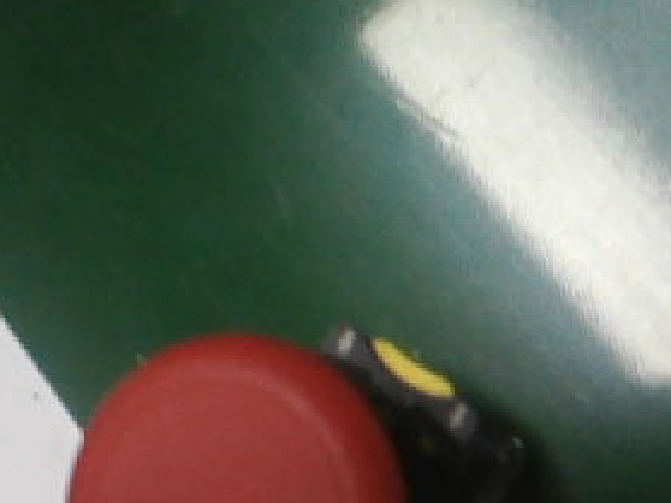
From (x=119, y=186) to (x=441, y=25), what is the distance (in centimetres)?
6.5

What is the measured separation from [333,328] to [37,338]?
57 millimetres

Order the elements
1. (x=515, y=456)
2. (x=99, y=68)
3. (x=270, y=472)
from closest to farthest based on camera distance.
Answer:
(x=270, y=472)
(x=515, y=456)
(x=99, y=68)

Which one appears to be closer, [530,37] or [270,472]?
[270,472]

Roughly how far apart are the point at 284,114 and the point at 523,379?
0.204 ft

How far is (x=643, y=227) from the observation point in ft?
0.611

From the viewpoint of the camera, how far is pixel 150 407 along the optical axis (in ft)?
0.399

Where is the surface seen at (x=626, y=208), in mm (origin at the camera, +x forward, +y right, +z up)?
(188, 46, 7)

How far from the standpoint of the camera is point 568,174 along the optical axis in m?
0.191

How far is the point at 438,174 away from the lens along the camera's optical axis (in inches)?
7.80

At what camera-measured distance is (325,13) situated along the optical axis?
209mm

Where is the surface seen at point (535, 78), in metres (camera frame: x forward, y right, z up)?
(0.195, 0.033, 0.028)

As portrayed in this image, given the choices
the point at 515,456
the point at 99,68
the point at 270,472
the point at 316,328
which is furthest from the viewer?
the point at 99,68

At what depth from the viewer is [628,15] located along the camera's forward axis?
192 mm

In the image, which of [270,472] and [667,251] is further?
[667,251]

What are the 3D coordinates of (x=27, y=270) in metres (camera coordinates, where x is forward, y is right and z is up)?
(0.221, -0.057, -0.004)

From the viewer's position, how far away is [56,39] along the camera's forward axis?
22.6 cm

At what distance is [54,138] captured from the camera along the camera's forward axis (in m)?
0.223

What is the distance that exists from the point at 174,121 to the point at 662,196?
0.284 ft

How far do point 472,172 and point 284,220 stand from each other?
3.4cm

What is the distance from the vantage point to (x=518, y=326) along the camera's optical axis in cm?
19.0

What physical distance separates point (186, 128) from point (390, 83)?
38mm
